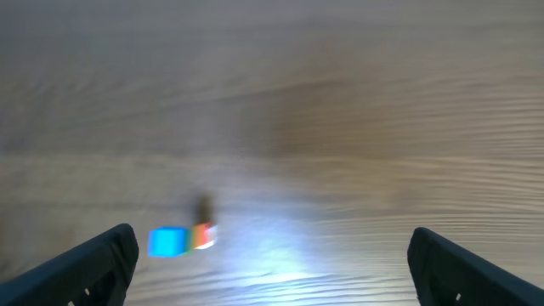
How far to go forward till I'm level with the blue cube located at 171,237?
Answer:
About 13.1cm.
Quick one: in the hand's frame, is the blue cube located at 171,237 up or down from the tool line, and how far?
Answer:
Down by 13.0cm.
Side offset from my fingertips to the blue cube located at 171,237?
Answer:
Left by 10.2cm.
